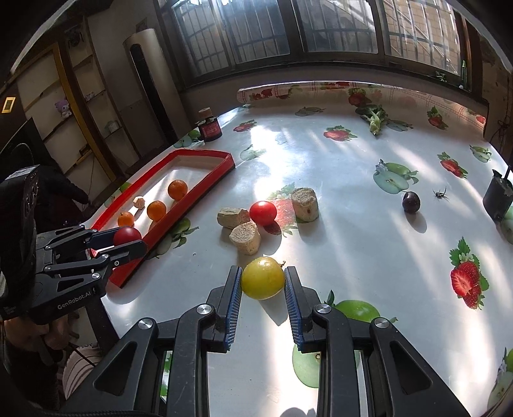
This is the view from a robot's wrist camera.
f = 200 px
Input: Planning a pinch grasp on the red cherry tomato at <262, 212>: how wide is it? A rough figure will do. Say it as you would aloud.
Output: Three centimetres.
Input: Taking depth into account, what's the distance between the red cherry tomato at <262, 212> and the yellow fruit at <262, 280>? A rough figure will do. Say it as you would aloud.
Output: Thirteen centimetres.
